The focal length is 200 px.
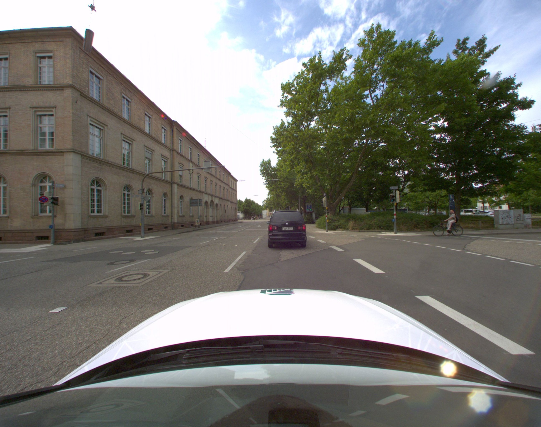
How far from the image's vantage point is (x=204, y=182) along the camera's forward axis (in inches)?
1467

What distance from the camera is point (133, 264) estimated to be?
634 cm

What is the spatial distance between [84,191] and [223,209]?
3529 centimetres

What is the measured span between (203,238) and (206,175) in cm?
2555

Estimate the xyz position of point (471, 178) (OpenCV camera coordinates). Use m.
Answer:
(17.21, -2.90, 17.69)

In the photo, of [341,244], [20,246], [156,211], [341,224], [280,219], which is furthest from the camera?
[156,211]

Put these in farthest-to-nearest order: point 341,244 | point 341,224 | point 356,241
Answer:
point 341,224 → point 356,241 → point 341,244

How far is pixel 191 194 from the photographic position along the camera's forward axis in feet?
102

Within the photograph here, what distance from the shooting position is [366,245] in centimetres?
954

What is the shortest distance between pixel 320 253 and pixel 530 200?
50781 millimetres

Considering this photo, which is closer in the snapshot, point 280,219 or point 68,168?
point 280,219

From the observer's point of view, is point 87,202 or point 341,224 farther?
point 341,224

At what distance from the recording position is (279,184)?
129ft

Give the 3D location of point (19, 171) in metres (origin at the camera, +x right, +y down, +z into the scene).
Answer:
(-16.58, -2.63, 13.19)

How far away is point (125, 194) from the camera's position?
18002 millimetres

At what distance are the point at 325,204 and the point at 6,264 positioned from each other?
60.7ft

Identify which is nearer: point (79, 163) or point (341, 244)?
point (341, 244)

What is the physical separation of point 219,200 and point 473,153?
133 feet

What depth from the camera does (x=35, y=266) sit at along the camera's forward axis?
650 cm

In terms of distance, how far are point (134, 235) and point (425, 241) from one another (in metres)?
22.0

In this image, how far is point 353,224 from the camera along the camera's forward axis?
1789 cm

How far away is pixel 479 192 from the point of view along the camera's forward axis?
63.1 feet

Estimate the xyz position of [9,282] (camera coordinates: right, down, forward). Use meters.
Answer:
(-6.40, 1.68, 4.89)
